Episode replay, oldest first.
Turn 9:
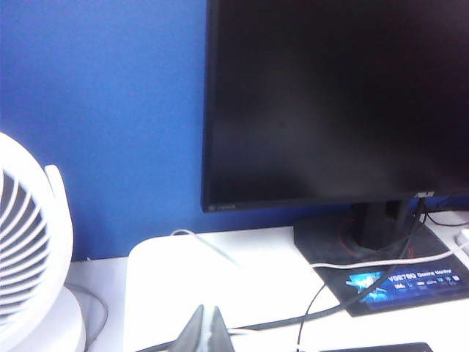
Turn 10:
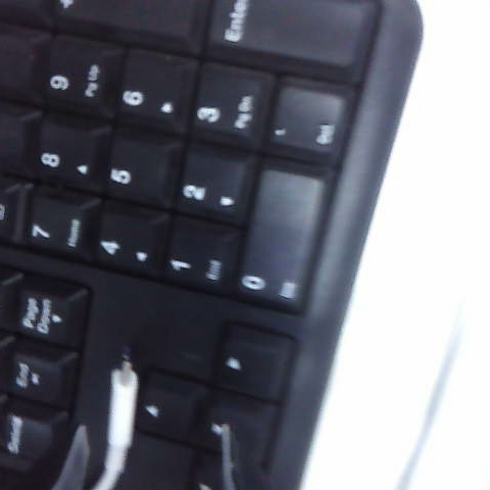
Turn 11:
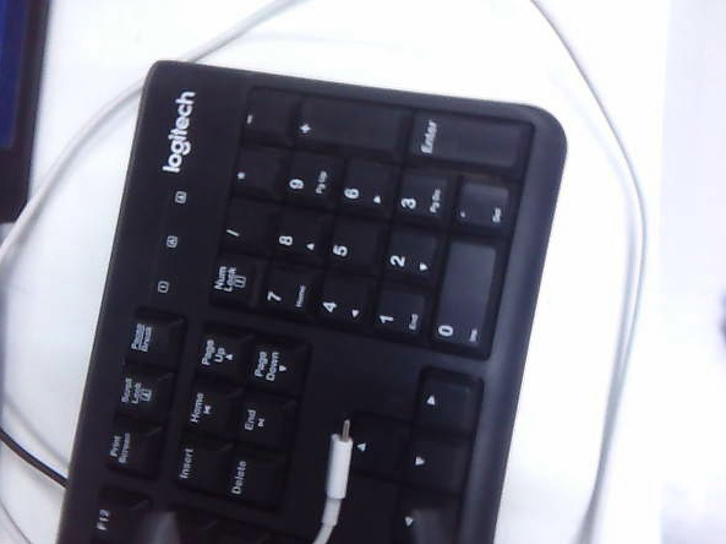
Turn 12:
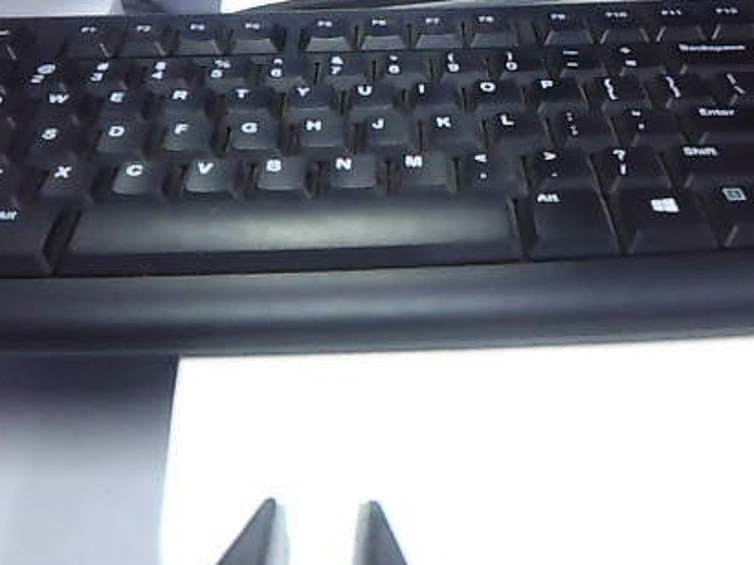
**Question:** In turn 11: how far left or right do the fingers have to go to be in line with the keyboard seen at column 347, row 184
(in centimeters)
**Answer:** 0.9 cm to the right or so.

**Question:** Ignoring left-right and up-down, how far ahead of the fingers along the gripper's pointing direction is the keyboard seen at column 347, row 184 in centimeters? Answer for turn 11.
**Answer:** Roughly 10.9 cm.

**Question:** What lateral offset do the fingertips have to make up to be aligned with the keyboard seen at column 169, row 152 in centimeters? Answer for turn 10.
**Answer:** Around 0.2 cm to the right.

